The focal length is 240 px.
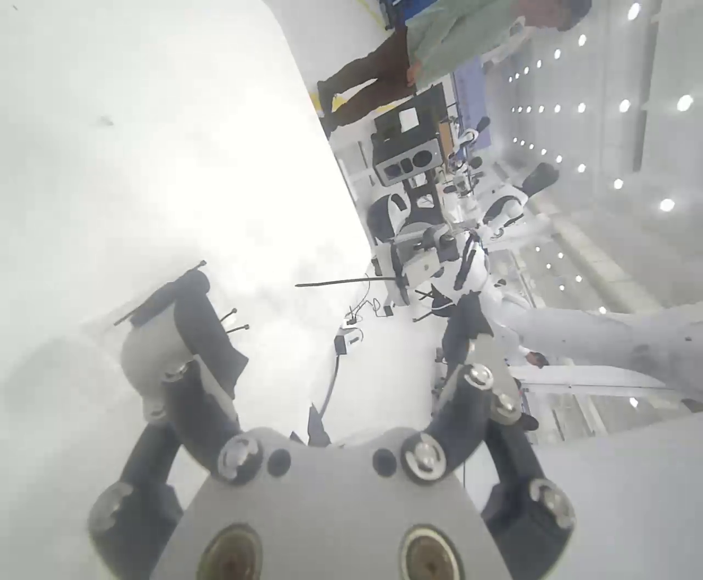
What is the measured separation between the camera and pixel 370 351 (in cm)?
226.8

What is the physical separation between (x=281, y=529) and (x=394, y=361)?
275.3cm

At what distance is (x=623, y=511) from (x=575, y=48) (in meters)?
6.905

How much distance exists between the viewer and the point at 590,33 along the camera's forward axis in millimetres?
3961

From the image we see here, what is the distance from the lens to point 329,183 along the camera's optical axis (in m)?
0.592

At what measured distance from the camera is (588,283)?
4.244 metres

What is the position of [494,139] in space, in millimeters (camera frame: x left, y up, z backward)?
(-3369, 3200, -5296)

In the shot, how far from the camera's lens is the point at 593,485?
238mm

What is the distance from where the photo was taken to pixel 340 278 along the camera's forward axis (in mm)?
565

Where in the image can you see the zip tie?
(347,282)

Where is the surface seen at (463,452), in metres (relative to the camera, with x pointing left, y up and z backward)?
(-0.033, -0.044, -0.065)

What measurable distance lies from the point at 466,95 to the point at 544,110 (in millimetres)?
1563

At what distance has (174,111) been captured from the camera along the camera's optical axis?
0.959ft

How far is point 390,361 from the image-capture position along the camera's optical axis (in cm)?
256.6

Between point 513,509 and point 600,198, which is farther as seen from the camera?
point 600,198

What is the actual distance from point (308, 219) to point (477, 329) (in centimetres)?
43.9

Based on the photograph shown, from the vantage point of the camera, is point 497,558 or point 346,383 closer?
point 497,558

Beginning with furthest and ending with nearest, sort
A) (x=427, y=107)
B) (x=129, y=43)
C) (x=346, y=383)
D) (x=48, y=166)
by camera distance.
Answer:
(x=427, y=107) > (x=346, y=383) > (x=129, y=43) > (x=48, y=166)
